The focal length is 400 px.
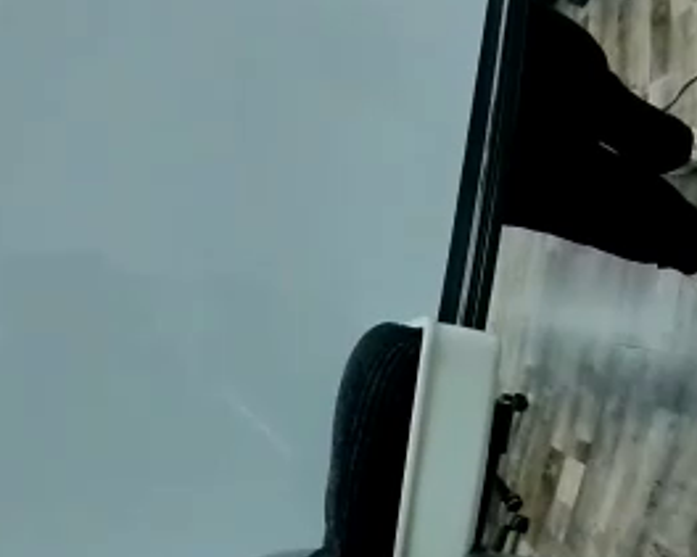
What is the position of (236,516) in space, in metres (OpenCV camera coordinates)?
(-0.041, 0.079, 0.120)

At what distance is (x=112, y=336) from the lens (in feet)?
0.406

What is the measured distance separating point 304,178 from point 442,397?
89mm

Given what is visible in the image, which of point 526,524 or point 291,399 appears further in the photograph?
point 526,524

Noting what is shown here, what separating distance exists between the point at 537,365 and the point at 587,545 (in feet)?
1.950

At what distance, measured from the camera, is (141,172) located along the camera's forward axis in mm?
133

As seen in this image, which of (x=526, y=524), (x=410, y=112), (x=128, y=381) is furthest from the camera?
(x=526, y=524)

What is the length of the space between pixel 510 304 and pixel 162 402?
59.36 inches

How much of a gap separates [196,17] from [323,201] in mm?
89

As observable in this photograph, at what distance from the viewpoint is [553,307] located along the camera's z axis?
1203 mm

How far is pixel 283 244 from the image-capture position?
0.444 ft

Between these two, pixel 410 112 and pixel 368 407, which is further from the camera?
pixel 410 112

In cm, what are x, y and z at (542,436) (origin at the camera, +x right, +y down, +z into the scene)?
(60.0, 47.7, 107.2)

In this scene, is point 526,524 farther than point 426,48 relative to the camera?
Yes

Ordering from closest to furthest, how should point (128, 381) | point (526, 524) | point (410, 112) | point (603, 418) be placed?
point (128, 381) < point (410, 112) < point (603, 418) < point (526, 524)

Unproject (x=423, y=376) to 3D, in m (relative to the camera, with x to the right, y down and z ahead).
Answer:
(0.017, 0.022, 0.088)

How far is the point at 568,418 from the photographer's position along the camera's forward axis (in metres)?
0.983

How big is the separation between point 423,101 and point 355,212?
5.2 centimetres

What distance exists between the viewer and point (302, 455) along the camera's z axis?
0.415 feet

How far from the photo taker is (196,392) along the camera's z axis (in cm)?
12.5

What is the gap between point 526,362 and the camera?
1.266 meters

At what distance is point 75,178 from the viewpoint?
12.9 cm

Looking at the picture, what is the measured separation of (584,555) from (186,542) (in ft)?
3.597
